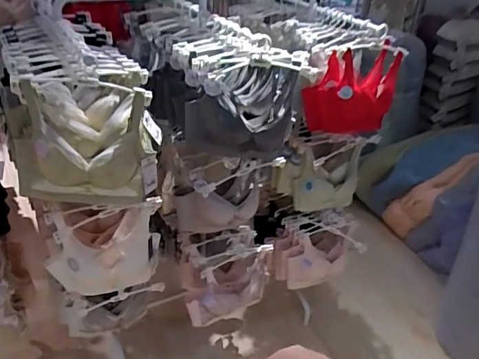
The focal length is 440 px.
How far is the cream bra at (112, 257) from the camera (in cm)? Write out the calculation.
Edges: (45, 262), (158, 262)
Real size ≈ 29.8 cm
Size in the image = 158 − 45 = 113 px
Depth = focal length × real size / size in the image = 440 × 29.8 / 113 = 116.0 cm
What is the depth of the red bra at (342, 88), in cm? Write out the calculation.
Edges: (301, 91), (394, 91)
Real size ≈ 27.5 cm
Size in the image = 394 − 301 = 93 px
Depth = focal length × real size / size in the image = 440 × 27.5 / 93 = 130.1 cm
